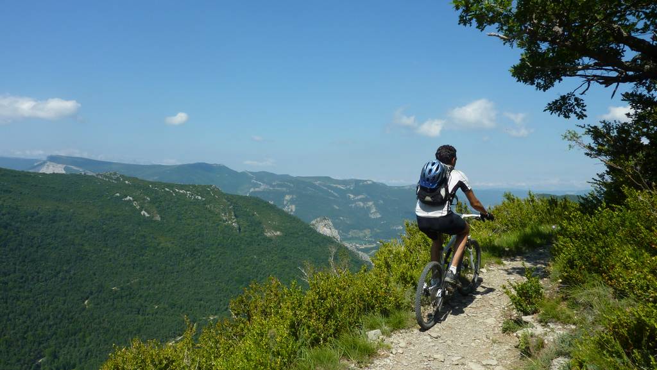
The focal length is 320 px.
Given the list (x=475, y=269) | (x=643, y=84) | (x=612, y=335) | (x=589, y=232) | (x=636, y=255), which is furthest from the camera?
(x=643, y=84)

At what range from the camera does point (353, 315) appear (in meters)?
5.40

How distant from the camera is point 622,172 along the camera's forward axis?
21.1ft

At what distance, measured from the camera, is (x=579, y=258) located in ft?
17.7

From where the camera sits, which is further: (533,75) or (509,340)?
(533,75)

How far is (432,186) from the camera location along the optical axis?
16.5ft

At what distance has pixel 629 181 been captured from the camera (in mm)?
6262

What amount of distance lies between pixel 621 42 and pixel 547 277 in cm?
578

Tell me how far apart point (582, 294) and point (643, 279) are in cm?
124

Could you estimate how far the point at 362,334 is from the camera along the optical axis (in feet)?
16.5

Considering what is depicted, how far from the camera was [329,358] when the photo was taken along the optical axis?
4.41 meters

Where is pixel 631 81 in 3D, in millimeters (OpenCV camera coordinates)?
(7062, -2406, 7352)

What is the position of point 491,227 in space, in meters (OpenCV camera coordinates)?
(5.95, 1.57, 11.55)

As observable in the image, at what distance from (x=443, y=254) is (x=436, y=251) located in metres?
0.20

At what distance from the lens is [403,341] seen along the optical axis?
4.99 meters

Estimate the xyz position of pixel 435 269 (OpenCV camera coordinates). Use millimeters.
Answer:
(1805, 1420, 5332)

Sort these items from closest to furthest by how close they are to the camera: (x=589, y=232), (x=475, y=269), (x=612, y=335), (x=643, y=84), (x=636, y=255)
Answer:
(x=612, y=335) < (x=636, y=255) < (x=589, y=232) < (x=475, y=269) < (x=643, y=84)

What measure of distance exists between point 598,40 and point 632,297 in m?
6.47

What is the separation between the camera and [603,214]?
5.74 meters

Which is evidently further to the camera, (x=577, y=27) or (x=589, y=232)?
(x=577, y=27)

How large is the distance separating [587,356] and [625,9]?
7.35m

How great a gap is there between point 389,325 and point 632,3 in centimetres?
818

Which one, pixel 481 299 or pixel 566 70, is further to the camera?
pixel 566 70
